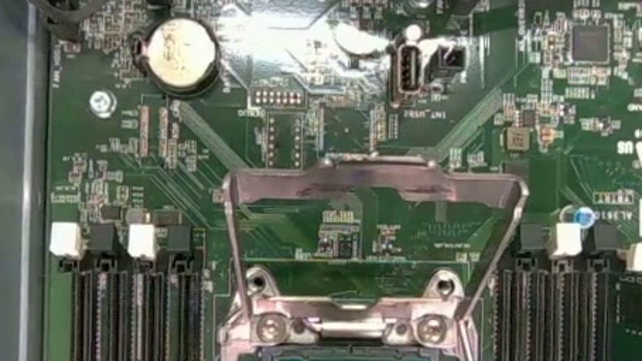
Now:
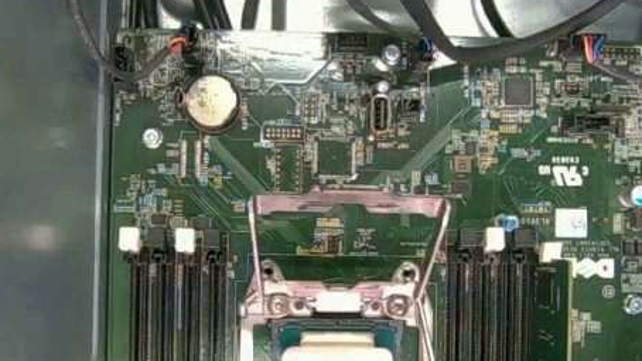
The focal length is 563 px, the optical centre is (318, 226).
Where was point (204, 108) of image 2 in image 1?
[171, 62]
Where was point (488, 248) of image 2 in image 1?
[558, 251]
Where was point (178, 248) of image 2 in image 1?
[133, 251]
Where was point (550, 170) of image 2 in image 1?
[633, 148]
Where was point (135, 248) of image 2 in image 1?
[73, 251]
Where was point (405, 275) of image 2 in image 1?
[441, 287]
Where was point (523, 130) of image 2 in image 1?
[597, 95]
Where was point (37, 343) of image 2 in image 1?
out of view
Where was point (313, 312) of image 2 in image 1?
[318, 337]
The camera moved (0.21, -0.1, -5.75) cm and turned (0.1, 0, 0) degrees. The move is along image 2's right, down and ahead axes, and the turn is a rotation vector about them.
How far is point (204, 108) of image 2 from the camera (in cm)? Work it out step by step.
Match in image 1: (171, 62)
Lens distortion: small
With the camera's turn undone = (171, 62) rotated by (-0.1, 0, 0) degrees = (171, 63)
Disparity in y = 63 - 108 = -45 px
Pixels from centre = 63 - 226 = -163 px
Depth = (focal length · move down - pixels from centre · move ahead) / disparity = (563 · (-0.1) - (-163) · (-5.75)) / (-45) = (-56.3 - 937.25) / (-45) = -993.55 / (-45) = 22.1 cm
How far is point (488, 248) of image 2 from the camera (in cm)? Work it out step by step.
Match in image 1: (558, 251)
Lens distortion: small
With the camera's turn undone = (558, 251) rotated by (-0.1, 0, 0) degrees = (558, 252)
Disparity in x = 558 - 488 = 70 px
Pixels from centre = 558 - 318 = 240 px
Depth = (focal length · move right - pixels from centre · move ahead) / disparity = (563 · 0.21 - 240 · (-5.75)) / 70 = (118.23 - (-1380)) / 70 = 1498.23 / 70 = 21.4 cm
